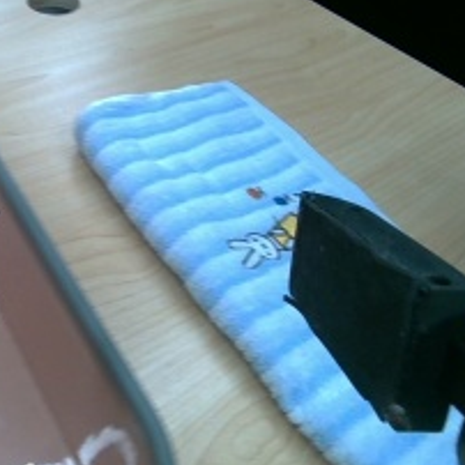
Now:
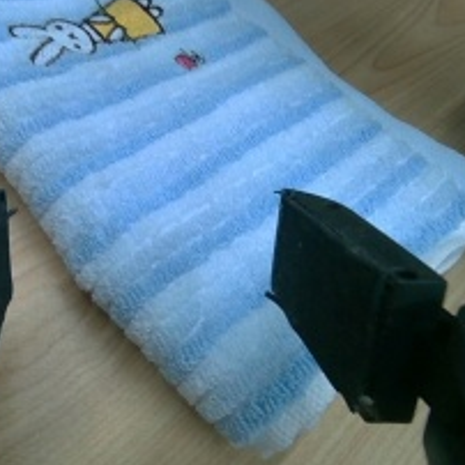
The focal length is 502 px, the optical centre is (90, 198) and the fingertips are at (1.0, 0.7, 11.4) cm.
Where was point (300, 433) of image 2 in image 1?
out of view
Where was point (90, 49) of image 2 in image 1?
[277, 255]
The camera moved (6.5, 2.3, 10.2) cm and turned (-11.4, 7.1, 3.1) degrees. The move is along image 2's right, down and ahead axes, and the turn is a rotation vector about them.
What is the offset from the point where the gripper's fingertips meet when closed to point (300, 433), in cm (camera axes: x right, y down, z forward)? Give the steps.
In image 1: out of view, so can't triangulate
Depth ≈ 12.4 cm
Right of the camera = (x - centre x) * depth / focal length = (300 - 90) * 12.4 / 502 = 5.2 cm
Down from the camera = (y - centre y) * depth / focal length = (433 - 198) * 12.4 / 502 = 5.8 cm
From the fingertips = (right, down, depth) - fingertips = (5.2, 5.8, 12.4) - (1.0, 0.7, 11.4) = (4.2, 5.1, 1.0) cm
Would the fingertips close on that exact spot? no
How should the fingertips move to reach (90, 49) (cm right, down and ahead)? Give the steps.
In image 1: (277, 255)
Lens distortion: small
Without the rotation = (277, 255) rotated by (11.4, -7.1, -3.1) degrees = (209, 146)
Disparity in x = 209 - 90 = 119 px
Pixels from centre = 209 - 90 = 119 px
Depth = (focal length * move right - pixels from centre * move ahead) / disparity = (502 * 6.5 - 119 * 10.2) / 119 = (3263 - 1213.8) / 119 = 2049.2 / 119 = 17.2 cm
Right of the camera = (x - centre x) * depth / focal length = (90 - 90) * 17.2 / 502 = 0.0 cm
Down from the camera = (y - centre y) * depth / focal length = (49 - 198) * 17.2 / 502 = -5.1 cm
From the fingertips = (right, down, depth) - fingertips = (0.0, -5.1, 17.2) - (1.0, 0.7, 11.4) = (-1.0, -5.8, 5.8) cm
Would the fingertips close on that exact spot? no
